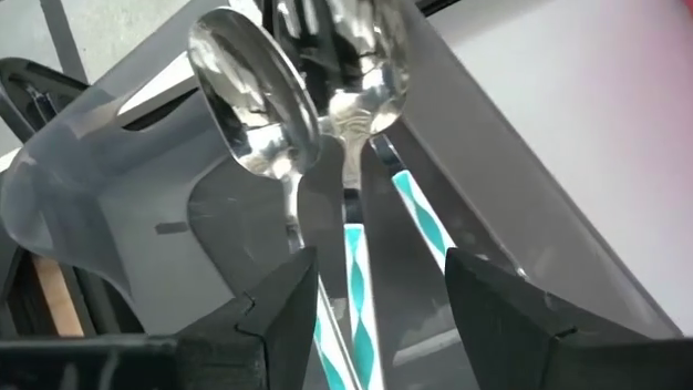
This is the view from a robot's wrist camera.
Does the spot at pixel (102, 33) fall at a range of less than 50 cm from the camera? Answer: no
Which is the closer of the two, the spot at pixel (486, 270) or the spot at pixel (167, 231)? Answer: That would be the spot at pixel (486, 270).
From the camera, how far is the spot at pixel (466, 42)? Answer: The depth is 16.9 cm.
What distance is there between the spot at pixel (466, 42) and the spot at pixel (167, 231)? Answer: Just about 17.7 cm.
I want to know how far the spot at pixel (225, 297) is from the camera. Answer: The spot at pixel (225, 297) sits about 18.2 cm away.
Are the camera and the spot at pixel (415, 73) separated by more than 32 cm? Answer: no
